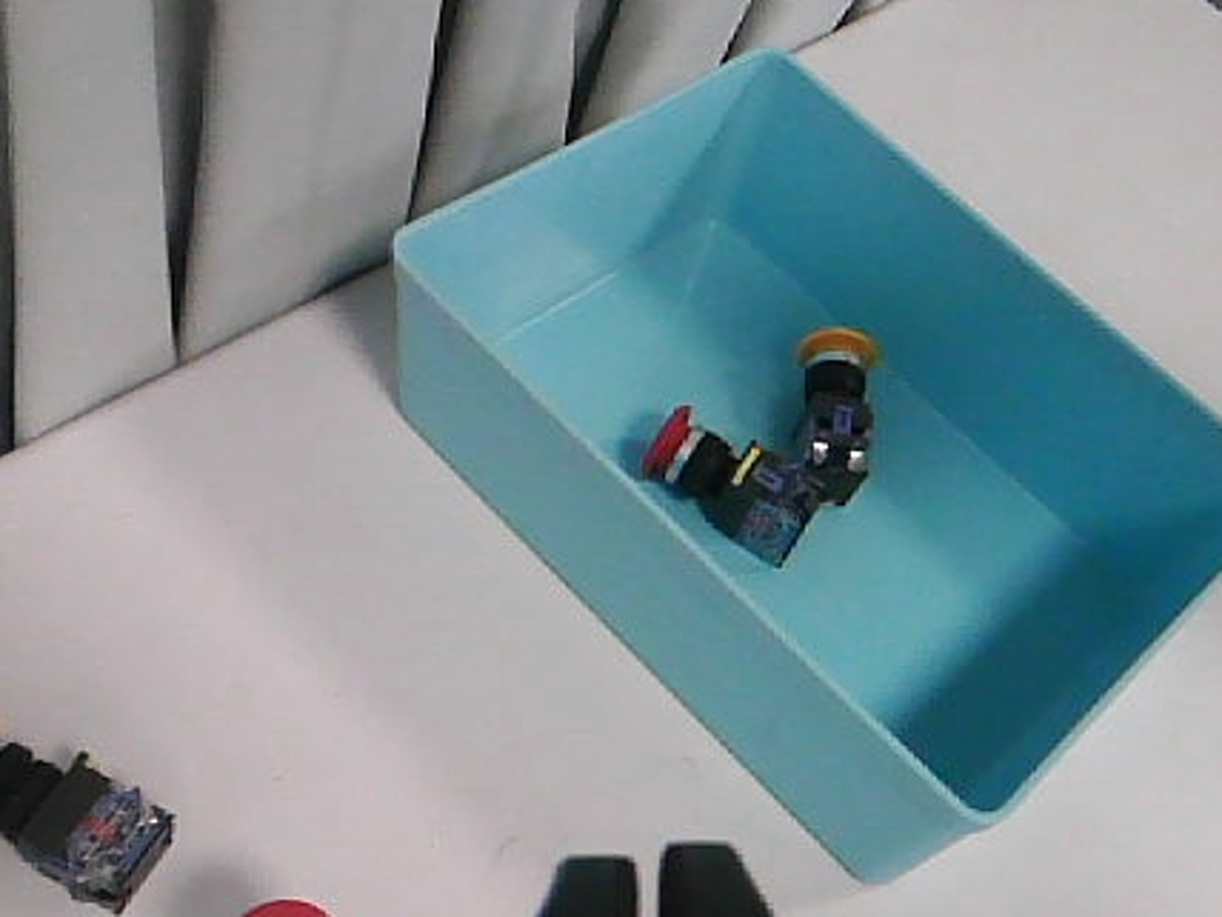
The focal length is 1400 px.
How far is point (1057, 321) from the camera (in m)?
0.62
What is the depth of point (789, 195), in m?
0.68
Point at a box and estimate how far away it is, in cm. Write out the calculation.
Position in the image: (1054, 501)
Endpoints: (610, 623), (980, 218)
Apparent size = √((980 − 610)² + (623 − 218)²) = 549 px
Real size ≈ 24.5 cm
Distance from the camera = focal length × real size ÷ apparent size = 1400 × 24.5 ÷ 549 = 62.5 cm
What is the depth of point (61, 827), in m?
0.46
